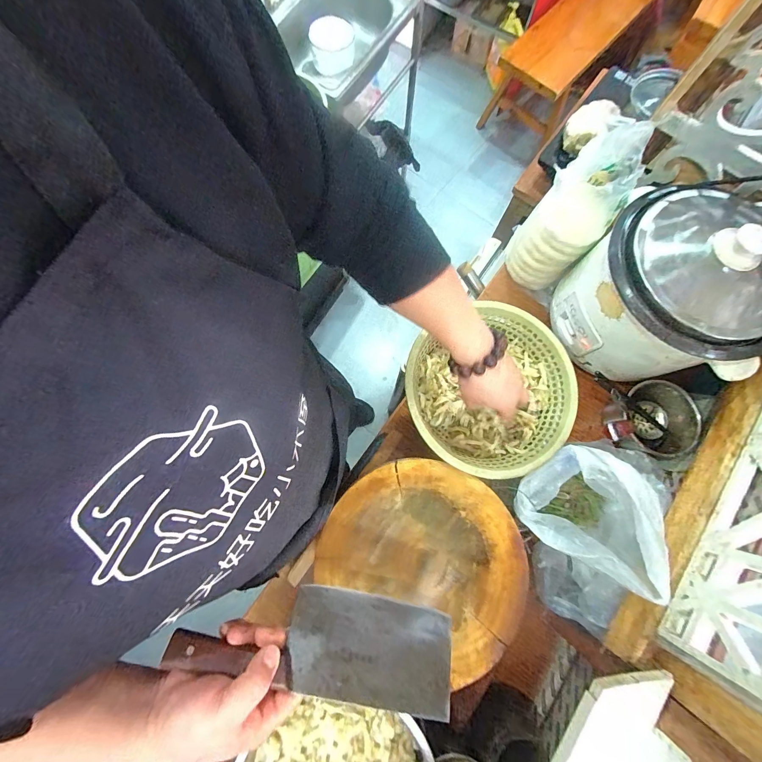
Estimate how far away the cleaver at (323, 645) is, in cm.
34.9
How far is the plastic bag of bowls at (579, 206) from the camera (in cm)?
60.2
